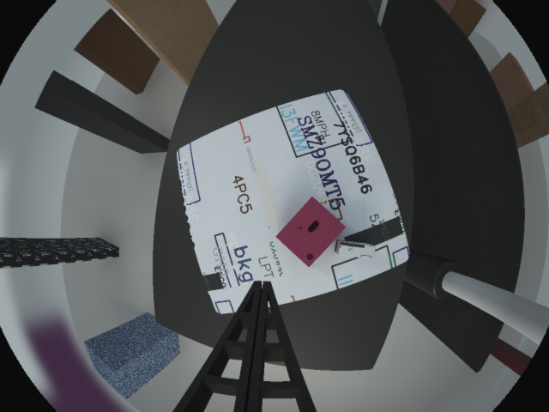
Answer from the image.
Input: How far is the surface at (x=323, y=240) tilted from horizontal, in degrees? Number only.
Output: 0
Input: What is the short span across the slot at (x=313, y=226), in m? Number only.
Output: 0.010
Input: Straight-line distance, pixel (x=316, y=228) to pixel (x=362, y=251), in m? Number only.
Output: 0.083
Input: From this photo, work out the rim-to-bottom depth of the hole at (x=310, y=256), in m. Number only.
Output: 0.006
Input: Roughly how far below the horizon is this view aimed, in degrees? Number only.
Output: 79
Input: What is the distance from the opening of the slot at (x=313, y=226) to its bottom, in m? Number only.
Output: 0.018
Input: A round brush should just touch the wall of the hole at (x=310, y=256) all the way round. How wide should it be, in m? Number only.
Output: 0.011
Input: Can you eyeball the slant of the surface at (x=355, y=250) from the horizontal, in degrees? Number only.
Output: 0
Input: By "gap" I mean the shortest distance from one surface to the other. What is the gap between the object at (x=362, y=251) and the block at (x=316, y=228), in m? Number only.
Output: 0.009
